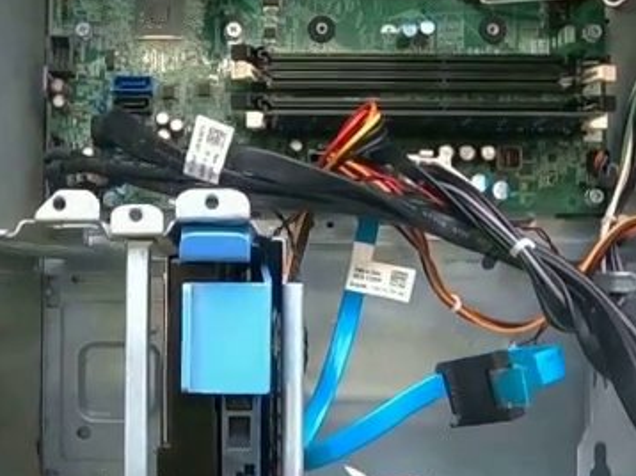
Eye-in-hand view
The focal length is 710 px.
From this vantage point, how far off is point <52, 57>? 29.3 centimetres
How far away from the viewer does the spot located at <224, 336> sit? 16.4 centimetres
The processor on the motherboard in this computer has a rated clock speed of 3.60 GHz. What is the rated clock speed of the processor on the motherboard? 3.60 GHz.
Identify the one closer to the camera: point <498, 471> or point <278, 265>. point <278, 265>
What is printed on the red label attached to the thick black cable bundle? The label is white, not red.
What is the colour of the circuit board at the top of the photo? The circuit board is green.
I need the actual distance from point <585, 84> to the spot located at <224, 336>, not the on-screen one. 22.0 centimetres
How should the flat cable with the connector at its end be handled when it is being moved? It should be held by its connector and moved gently, without sharp bending or pulling on the flat cable.
